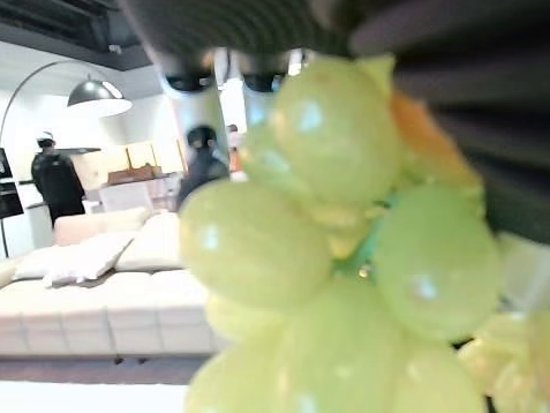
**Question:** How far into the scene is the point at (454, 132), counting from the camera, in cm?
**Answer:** 6.1

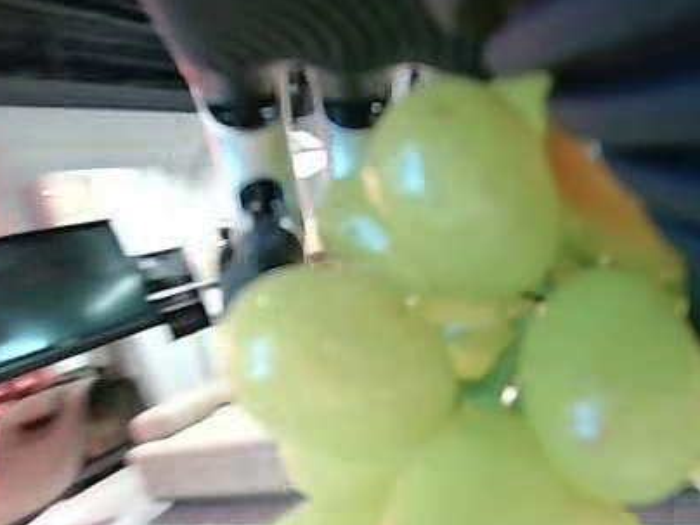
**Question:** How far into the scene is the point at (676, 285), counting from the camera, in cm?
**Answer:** 7.3

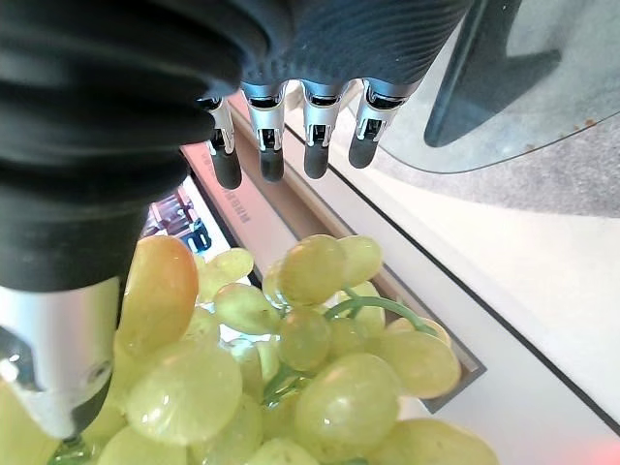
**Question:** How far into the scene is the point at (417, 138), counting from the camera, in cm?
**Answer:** 66.8

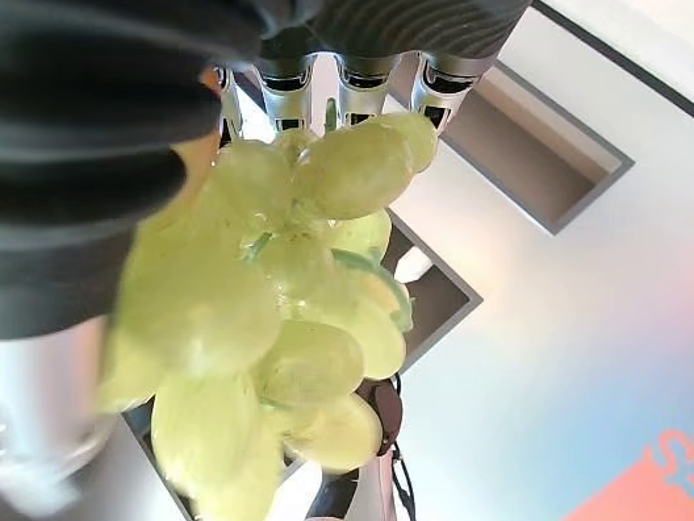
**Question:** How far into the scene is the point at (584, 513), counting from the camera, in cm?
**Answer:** 109.7

